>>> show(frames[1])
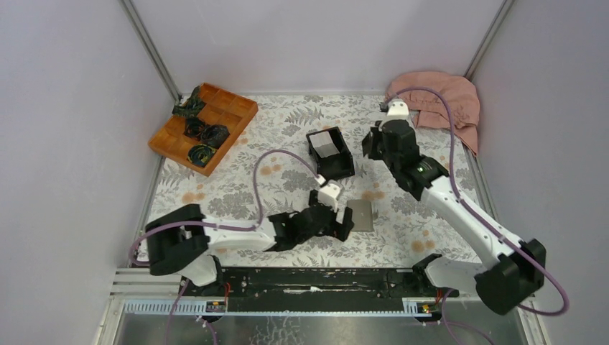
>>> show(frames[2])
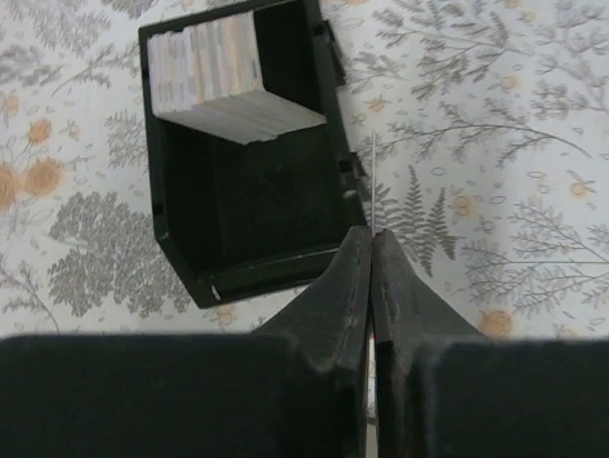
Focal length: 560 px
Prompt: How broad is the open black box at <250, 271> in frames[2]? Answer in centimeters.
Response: About 11.9 cm across.

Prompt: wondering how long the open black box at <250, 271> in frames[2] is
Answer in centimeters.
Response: Roughly 18.2 cm.

